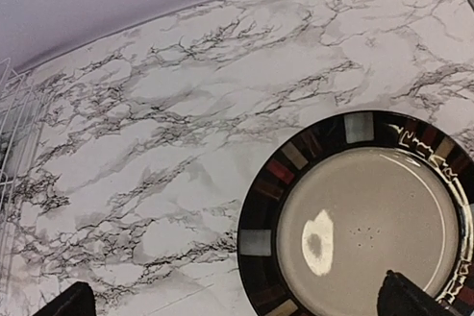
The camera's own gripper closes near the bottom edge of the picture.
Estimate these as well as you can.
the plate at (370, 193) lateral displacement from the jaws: Right: 12.2 cm
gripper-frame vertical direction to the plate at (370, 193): Down
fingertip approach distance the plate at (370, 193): 15.8 cm
